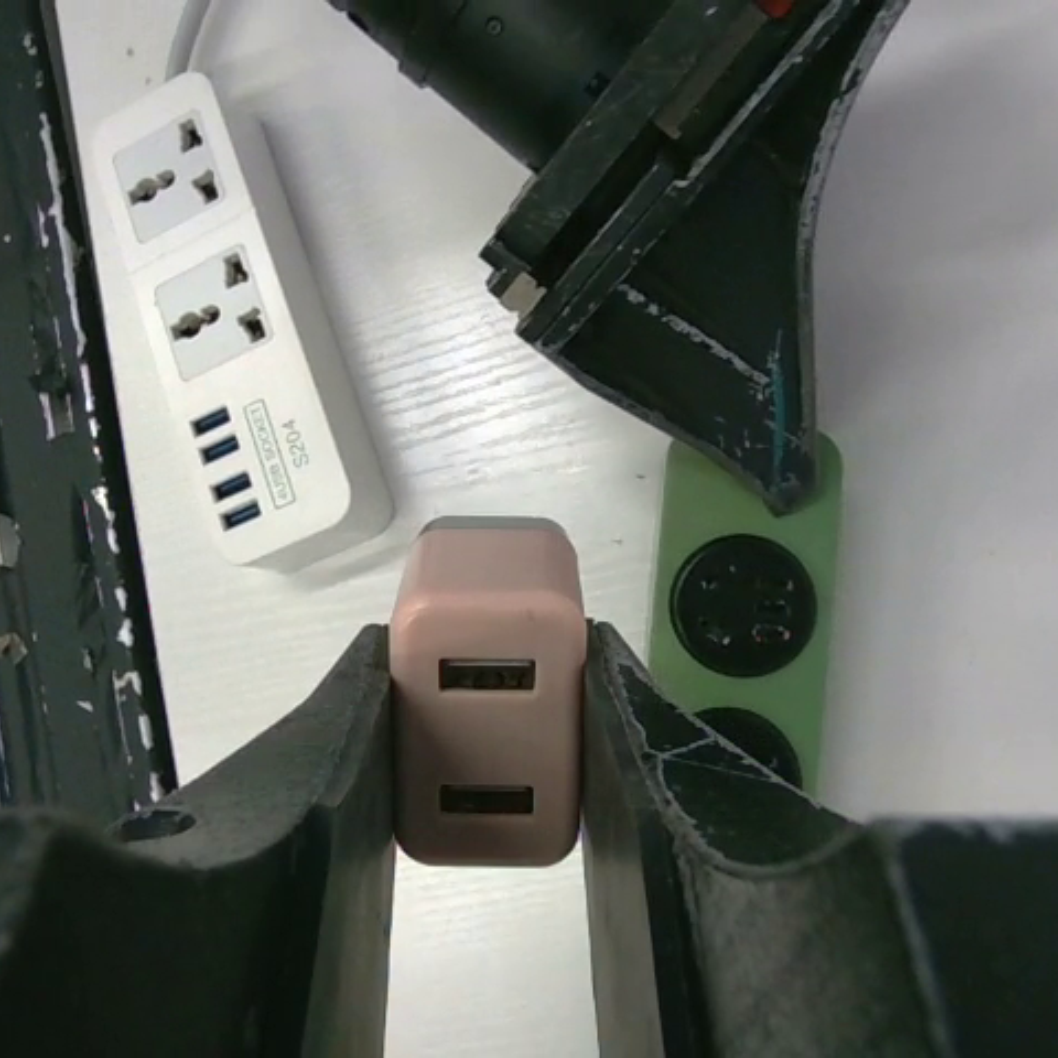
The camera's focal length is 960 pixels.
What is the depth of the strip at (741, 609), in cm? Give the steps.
Physical size ≈ 4.6 cm
Edges: (653, 601), (831, 618)
Size in pixels = √((831 − 653)² + (618 − 601)²) = 179 px
Distance = focal length × physical size / size in pixels = 960 × 4.6 / 179 = 24.7 cm
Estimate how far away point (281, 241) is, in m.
0.30
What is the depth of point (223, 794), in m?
0.08
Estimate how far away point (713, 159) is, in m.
0.18
